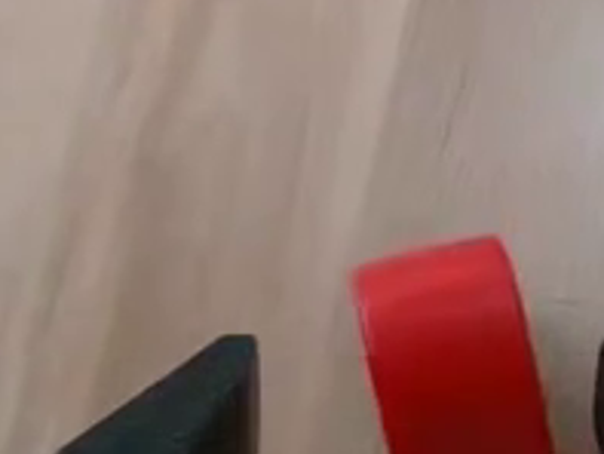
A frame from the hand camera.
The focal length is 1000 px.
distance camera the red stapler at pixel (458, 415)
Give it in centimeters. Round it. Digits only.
10
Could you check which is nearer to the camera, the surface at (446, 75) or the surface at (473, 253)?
surface at (473, 253)
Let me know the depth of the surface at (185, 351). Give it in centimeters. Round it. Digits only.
13
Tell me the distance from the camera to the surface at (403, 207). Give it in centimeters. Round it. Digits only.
13
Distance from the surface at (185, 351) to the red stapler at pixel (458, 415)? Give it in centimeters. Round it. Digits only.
4
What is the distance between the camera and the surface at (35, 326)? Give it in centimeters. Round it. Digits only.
13
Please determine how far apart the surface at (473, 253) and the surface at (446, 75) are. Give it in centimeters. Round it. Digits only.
3
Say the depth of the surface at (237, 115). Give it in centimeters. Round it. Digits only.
13
